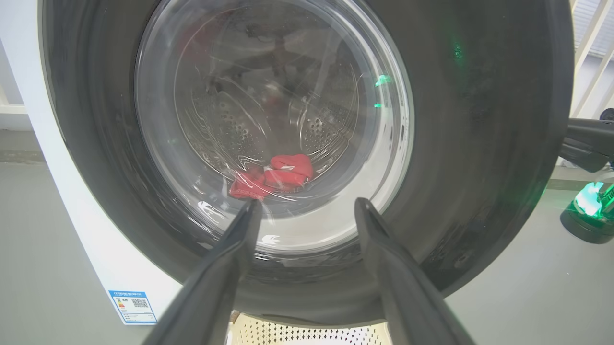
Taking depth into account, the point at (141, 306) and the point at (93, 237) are 18.3 centimeters apart.
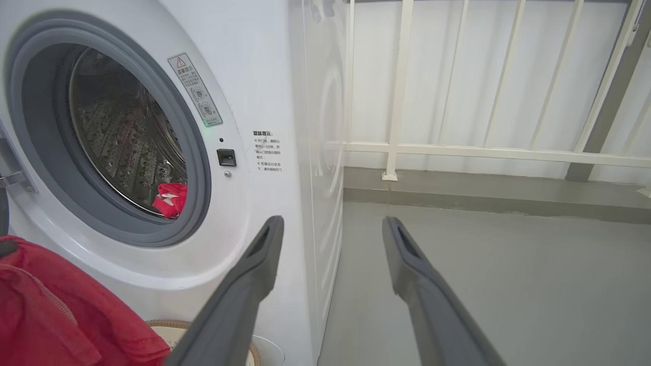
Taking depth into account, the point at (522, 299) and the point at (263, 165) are 79.0 centimeters apart.
